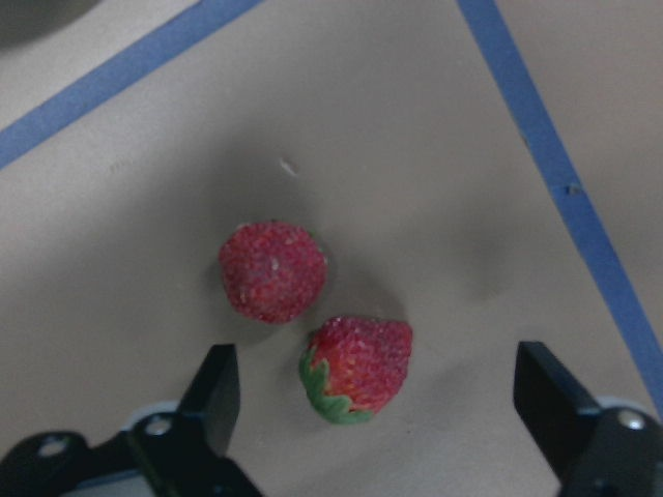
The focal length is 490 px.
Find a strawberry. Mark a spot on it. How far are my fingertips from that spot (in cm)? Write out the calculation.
Where the fingertips would meet: at (374, 364), depth ≈ 15.9 cm
Strawberry: at (353, 362), depth ≈ 13.8 cm
Forward = object depth - fingertip depth = 13.8 - 15.9 = -2.1 cm
Right of the fingertips ≈ -0.8 cm
Down from the fingertips ≈ -0.6 cm
Total distance = √(forward² + right² + down²) = √((-2.1)² + (-0.8)² + (-0.6)²) = 2.3 cm
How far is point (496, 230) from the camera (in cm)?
15.5
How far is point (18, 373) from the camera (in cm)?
17.2
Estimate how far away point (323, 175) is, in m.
0.153
